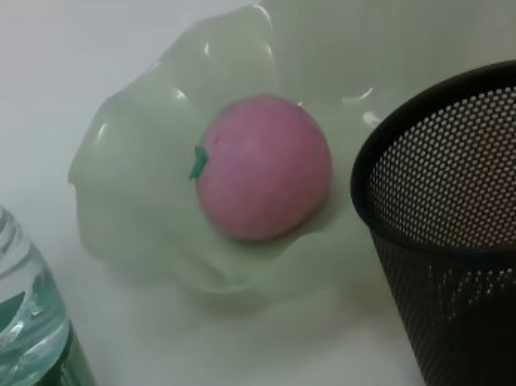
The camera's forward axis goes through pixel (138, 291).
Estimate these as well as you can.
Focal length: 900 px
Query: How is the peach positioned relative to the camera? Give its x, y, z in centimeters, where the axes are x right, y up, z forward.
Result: (5.5, 5.3, 38.9)
